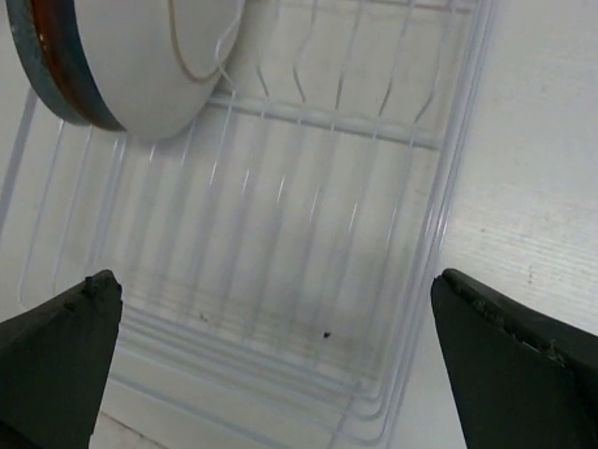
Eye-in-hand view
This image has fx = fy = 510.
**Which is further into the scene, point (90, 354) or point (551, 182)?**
Point (551, 182).

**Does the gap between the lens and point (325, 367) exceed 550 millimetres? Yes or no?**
No.

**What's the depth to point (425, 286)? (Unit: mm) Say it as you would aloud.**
Three hundred eighty millimetres.

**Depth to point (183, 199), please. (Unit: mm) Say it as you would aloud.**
Four hundred thirty-eight millimetres.

